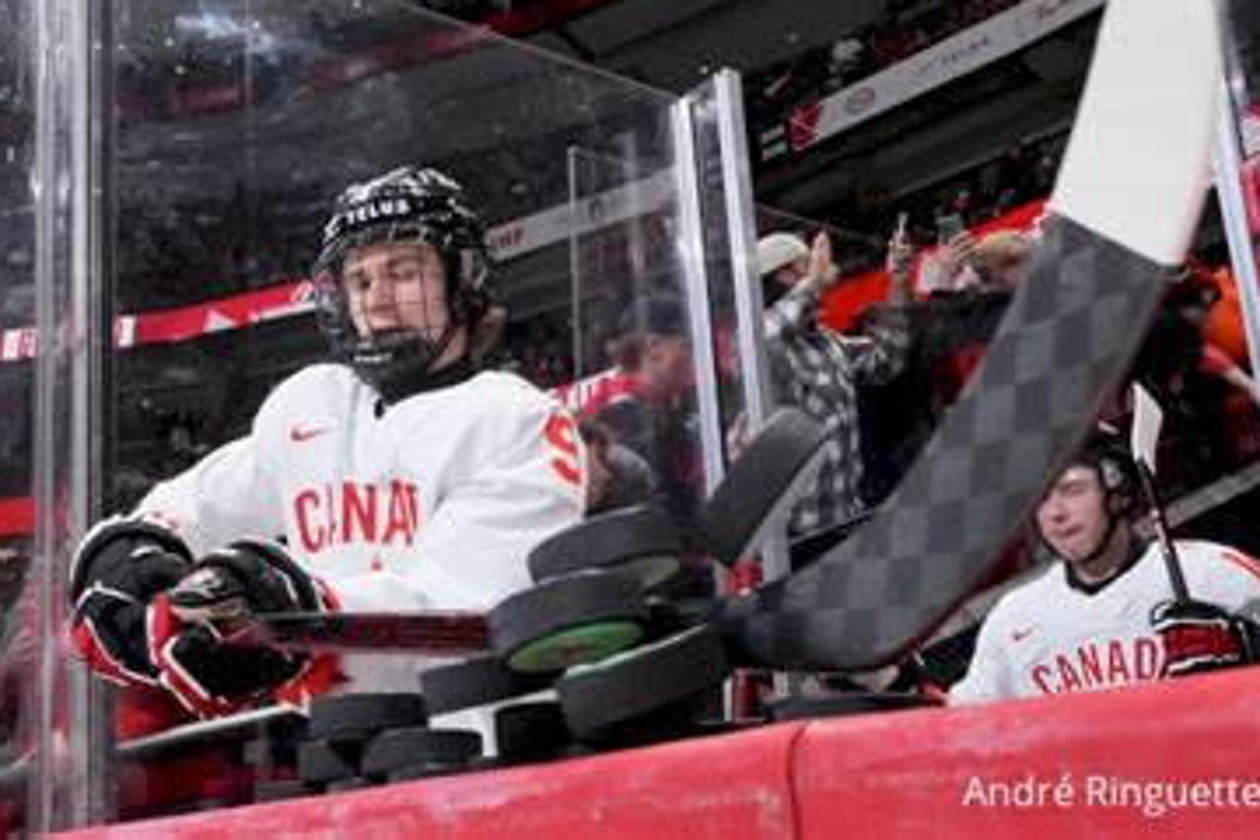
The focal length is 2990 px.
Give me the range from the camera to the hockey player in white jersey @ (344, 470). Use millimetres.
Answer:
3973 mm.
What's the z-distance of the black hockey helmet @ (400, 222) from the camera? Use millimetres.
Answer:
3989 mm.
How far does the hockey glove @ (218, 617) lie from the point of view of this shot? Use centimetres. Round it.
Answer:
310 cm.
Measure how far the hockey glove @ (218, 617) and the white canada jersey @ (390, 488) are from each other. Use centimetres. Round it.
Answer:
82 cm.
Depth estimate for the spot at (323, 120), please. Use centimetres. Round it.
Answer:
494 cm.
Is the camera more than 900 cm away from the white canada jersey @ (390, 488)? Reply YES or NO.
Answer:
NO.
